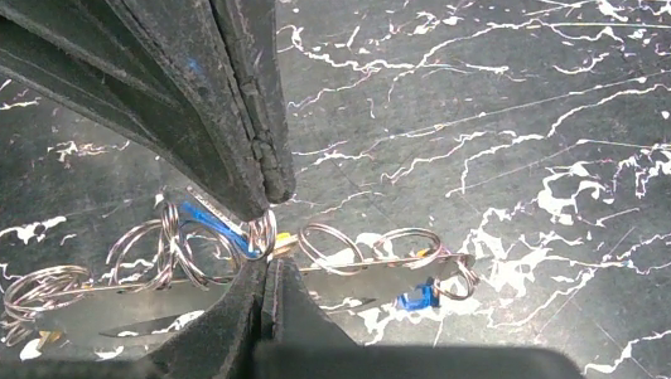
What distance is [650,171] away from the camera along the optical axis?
343mm

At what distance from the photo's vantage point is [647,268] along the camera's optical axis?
32.1 cm

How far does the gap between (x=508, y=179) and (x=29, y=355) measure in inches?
11.07

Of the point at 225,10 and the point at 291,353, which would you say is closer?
the point at 291,353

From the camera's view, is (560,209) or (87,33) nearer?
(87,33)

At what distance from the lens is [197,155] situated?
121 millimetres

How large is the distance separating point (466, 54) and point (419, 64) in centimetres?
3.2

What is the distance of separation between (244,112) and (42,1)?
0.04 metres

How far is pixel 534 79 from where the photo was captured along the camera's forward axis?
14.05 inches

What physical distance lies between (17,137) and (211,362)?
0.949 feet

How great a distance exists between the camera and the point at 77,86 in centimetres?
11.9

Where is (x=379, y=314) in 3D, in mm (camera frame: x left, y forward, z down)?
(-23, 295, 67)

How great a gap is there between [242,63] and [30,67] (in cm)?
4.9

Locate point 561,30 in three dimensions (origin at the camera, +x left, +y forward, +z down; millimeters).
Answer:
(-148, 373, -105)

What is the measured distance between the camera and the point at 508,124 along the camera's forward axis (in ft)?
1.13

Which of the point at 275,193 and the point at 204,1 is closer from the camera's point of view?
the point at 204,1

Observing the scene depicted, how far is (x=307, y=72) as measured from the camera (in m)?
0.34

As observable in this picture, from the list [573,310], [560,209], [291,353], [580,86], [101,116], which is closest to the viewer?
[291,353]

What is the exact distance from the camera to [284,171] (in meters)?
0.13

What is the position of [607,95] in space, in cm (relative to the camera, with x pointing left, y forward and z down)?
(-17.1, 35.9, -6.0)

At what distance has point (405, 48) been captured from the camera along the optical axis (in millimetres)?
355

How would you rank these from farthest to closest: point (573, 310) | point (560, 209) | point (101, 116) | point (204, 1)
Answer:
point (560, 209) → point (573, 310) → point (101, 116) → point (204, 1)

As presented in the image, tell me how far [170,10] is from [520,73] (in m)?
0.31
